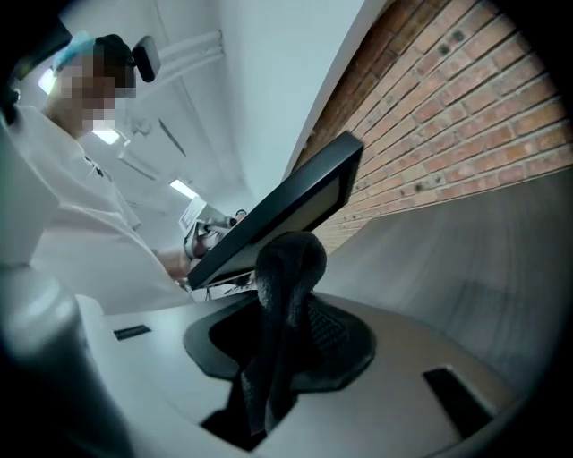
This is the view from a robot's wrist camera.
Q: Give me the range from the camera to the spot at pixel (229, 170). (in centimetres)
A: It's about 350.4 centimetres away.
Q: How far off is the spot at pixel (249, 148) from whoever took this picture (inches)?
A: Roughly 72.1 inches.
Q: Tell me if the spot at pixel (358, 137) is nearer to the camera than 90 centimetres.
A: yep
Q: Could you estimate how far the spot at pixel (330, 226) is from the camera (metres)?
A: Maybe 1.329 metres.
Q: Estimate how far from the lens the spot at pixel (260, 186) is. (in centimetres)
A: The depth is 250.7 centimetres.
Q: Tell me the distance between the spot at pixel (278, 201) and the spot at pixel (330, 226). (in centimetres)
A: The distance is about 133.6 centimetres.
